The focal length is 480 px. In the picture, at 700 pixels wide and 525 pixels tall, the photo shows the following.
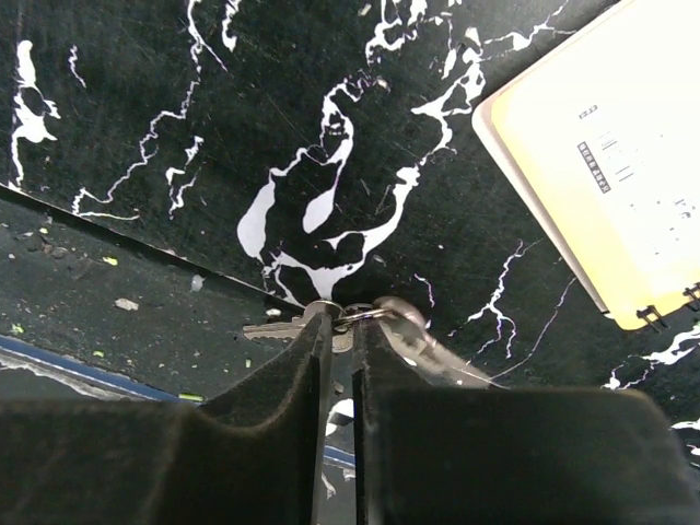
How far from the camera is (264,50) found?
112mm

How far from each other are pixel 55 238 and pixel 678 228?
0.178m

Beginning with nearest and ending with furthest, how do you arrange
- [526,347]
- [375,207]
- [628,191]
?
[628,191], [375,207], [526,347]

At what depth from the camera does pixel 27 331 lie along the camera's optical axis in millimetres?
174

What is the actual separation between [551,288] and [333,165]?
0.248 ft

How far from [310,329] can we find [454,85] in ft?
0.232

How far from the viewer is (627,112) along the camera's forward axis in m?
0.103

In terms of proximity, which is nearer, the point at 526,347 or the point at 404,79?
the point at 404,79

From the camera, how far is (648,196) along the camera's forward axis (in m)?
0.112

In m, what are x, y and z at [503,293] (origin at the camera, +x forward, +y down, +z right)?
(0.145, 0.010, 0.048)

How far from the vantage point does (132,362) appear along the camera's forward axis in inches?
7.05

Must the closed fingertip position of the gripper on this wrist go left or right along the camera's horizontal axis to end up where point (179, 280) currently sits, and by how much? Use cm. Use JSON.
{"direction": "left", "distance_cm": 5.2}

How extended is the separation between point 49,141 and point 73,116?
0.038 feet

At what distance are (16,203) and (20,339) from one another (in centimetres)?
6.0

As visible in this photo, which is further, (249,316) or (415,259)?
(249,316)

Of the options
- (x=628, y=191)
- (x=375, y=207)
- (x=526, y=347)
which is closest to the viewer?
(x=628, y=191)

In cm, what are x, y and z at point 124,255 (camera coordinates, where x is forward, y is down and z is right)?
(15.2, -0.2, -7.1)

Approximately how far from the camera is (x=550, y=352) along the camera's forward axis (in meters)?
0.157

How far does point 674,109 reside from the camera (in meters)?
0.102

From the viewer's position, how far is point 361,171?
127 millimetres

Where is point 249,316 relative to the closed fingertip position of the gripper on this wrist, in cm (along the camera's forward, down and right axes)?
(1.3, -0.1, -3.1)

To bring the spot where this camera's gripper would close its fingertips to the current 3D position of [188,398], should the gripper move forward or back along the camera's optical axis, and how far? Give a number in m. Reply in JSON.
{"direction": "forward", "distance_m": 0.037}

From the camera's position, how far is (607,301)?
0.128m

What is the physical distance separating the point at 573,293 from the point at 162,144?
126mm

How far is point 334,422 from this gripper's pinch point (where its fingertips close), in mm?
58

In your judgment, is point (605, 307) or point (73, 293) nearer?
point (605, 307)

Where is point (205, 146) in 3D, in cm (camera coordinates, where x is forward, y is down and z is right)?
(12.7, -3.1, -3.8)
